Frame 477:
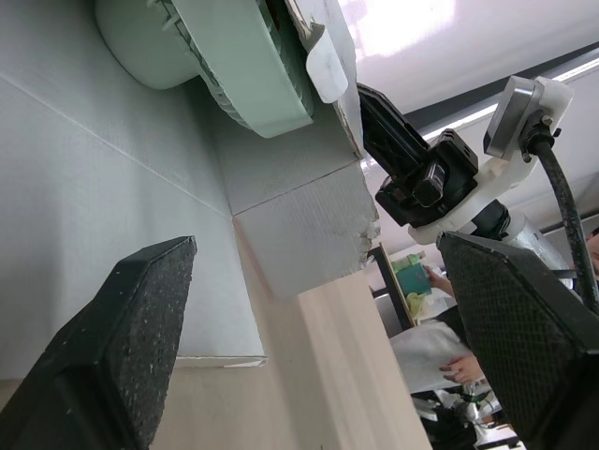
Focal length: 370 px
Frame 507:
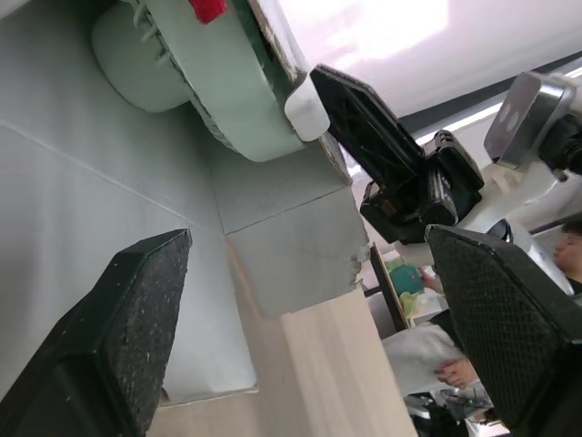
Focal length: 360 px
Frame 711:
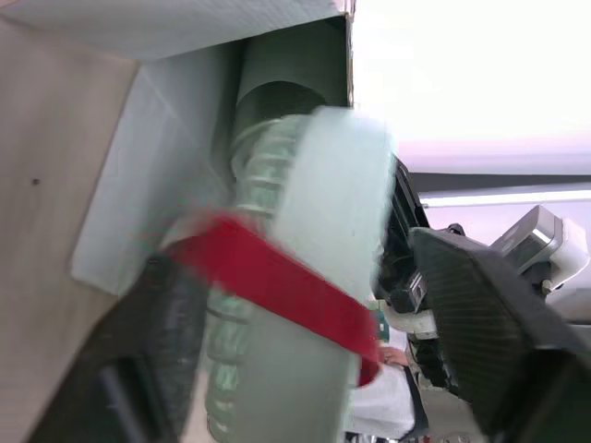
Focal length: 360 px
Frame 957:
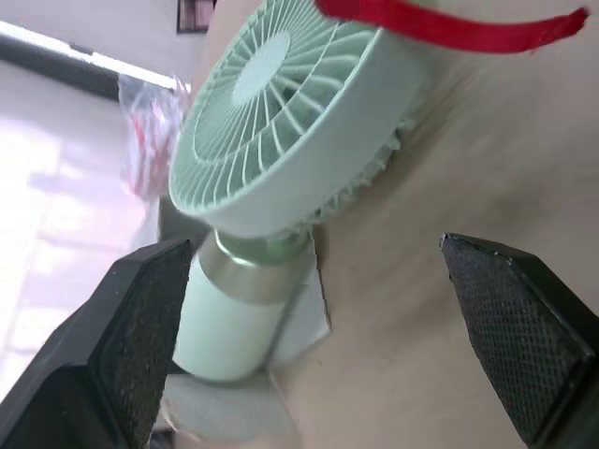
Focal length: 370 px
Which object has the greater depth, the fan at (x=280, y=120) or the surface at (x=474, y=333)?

The fan at (x=280, y=120).

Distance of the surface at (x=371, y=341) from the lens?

18.8cm.

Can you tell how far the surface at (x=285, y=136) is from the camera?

12.4cm.

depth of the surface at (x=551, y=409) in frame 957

6.3cm.

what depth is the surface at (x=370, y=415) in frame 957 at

17.9cm.

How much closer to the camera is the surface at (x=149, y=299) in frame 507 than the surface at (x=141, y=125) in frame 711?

6.3cm.

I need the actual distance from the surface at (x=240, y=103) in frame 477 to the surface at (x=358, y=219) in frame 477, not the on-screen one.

9.9cm.

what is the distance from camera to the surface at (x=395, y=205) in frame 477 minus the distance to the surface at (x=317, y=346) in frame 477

-5.0cm.

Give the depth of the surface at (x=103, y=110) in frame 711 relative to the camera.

11.7cm.

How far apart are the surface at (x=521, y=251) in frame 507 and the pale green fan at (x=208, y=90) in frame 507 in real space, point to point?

10.3cm.

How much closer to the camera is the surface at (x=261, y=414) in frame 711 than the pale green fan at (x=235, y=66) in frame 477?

4.9cm.

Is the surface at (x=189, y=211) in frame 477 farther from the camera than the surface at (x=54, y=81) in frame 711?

Yes.

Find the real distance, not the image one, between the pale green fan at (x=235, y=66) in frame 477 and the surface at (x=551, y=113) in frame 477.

16.7cm.

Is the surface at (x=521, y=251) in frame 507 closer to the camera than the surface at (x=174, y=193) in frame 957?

Yes.

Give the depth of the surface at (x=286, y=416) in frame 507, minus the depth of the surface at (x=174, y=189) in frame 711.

5.3cm.

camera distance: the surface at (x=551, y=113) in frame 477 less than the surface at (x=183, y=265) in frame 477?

No.

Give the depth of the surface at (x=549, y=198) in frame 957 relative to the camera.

12.2cm.

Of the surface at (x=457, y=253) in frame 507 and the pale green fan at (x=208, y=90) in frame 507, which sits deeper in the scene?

The pale green fan at (x=208, y=90) in frame 507.

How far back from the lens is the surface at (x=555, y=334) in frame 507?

5.7cm.

